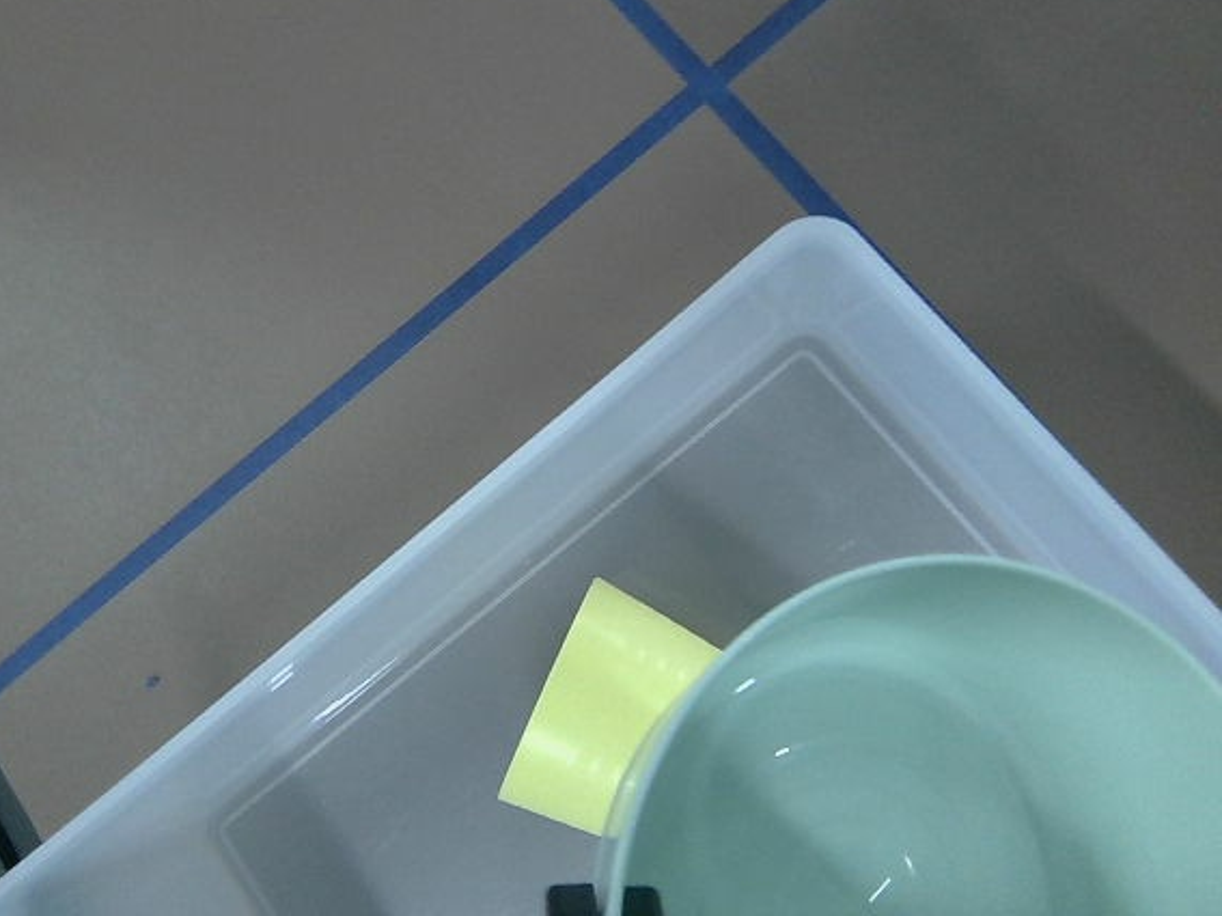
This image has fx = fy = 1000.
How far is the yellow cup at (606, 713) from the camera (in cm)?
29.7
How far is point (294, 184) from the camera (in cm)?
41.5
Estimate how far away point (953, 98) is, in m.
0.357
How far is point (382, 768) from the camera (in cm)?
37.4
